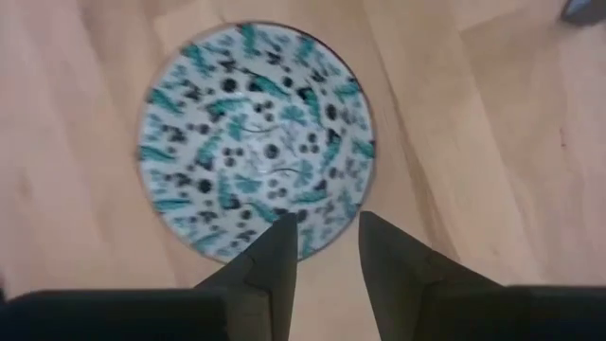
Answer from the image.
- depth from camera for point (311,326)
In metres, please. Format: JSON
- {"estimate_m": 0.202}
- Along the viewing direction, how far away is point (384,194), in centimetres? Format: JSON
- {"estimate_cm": 19.1}
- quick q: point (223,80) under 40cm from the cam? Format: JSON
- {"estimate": true}
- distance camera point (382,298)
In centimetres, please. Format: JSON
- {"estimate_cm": 8.3}
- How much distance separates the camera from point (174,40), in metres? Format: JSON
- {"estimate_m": 0.207}
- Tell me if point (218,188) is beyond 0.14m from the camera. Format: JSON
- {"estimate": true}
